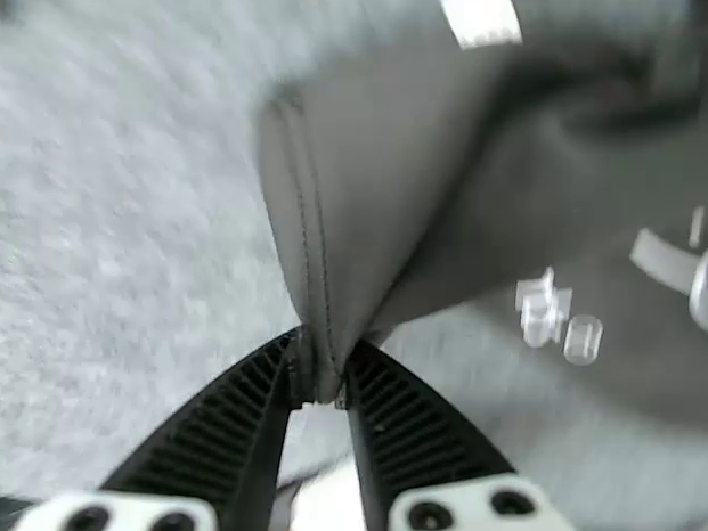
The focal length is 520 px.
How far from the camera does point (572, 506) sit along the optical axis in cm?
27.3

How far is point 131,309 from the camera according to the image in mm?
203

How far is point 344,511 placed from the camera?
0.260 m

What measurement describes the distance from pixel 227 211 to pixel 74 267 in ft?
0.207

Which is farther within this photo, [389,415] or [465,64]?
[465,64]

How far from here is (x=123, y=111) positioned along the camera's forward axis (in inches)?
6.49

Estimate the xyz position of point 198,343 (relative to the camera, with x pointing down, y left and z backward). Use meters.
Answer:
(0.032, 0.064, -0.213)

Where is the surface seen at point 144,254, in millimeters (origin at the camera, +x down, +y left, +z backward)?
(-4, 78, -191)

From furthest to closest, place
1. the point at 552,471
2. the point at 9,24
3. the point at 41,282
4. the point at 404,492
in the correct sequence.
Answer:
the point at 552,471, the point at 41,282, the point at 9,24, the point at 404,492

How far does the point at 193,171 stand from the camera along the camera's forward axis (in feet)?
0.575

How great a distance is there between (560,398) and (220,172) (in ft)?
0.576

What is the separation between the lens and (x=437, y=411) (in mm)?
98

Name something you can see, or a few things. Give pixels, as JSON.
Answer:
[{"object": "shirt", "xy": [447, 196]}]

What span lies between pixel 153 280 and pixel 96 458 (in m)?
0.110

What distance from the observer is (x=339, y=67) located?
0.159m

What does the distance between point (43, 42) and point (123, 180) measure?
0.153 feet

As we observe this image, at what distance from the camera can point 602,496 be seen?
0.886ft

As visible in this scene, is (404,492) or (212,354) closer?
(404,492)
